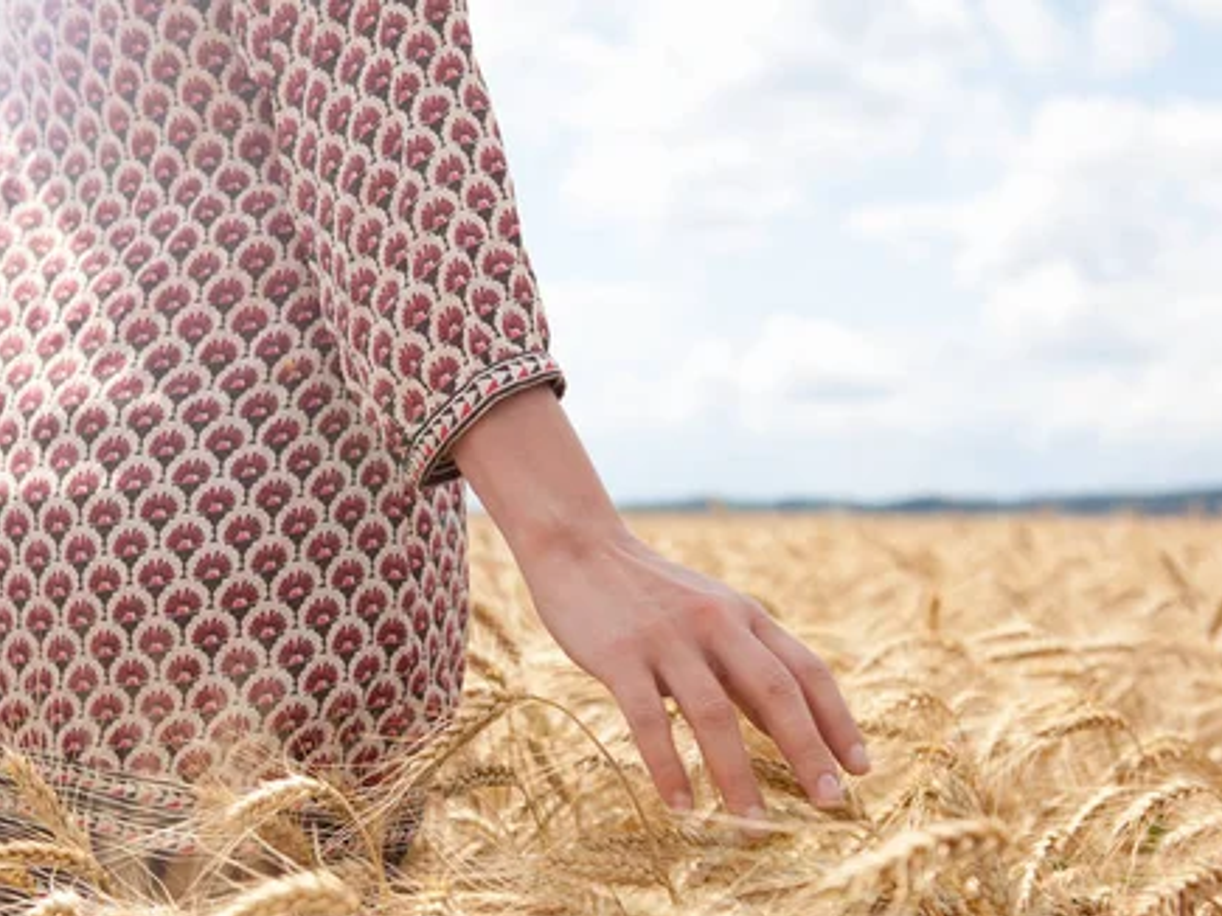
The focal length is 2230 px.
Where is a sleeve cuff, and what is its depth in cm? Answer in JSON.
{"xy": [470, 411], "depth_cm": 103.1}
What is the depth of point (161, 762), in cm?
115.4
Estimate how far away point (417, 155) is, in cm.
105.1
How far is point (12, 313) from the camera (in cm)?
119.3
